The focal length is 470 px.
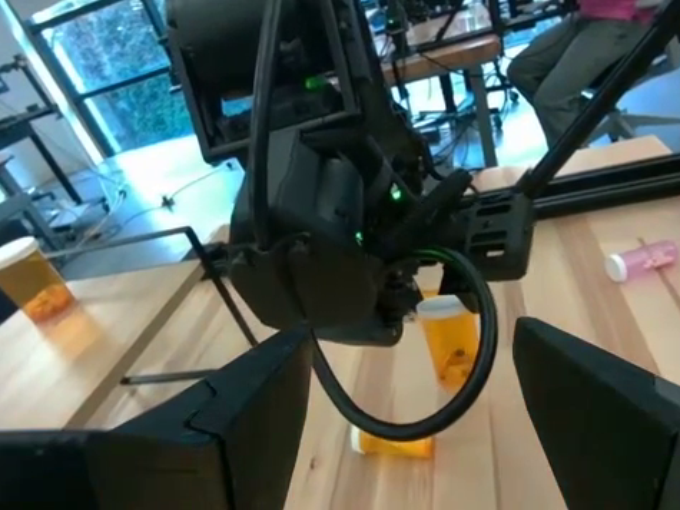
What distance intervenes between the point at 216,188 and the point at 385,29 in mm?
2274

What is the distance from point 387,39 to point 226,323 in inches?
60.27

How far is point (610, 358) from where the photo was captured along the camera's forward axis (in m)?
0.079

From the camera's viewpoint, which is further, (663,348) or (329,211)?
(663,348)

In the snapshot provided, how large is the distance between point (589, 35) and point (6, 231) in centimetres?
343.1

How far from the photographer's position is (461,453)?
0.349 metres

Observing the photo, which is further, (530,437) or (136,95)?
(136,95)

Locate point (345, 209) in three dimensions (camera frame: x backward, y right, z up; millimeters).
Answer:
(-202, 3, 19)

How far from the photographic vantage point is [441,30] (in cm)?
189.7

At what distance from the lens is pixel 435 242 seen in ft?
0.955

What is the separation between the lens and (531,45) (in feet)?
6.544

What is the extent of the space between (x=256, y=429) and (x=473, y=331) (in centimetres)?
32.2

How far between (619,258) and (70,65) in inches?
207.72

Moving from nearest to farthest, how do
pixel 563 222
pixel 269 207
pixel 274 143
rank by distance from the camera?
1. pixel 269 207
2. pixel 274 143
3. pixel 563 222

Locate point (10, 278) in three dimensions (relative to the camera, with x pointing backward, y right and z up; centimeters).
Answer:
(-41.3, -28.3, -2.0)

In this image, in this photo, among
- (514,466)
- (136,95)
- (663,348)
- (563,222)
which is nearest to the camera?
(514,466)

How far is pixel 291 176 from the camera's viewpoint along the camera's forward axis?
0.192 metres

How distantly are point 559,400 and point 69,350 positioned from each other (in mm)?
383

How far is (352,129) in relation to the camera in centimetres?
21.4

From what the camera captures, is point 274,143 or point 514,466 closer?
point 274,143

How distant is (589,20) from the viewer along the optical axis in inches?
68.61

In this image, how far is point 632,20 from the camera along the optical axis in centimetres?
161.7

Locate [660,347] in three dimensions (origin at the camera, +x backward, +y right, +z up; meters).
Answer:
(-0.366, 0.267, -0.077)
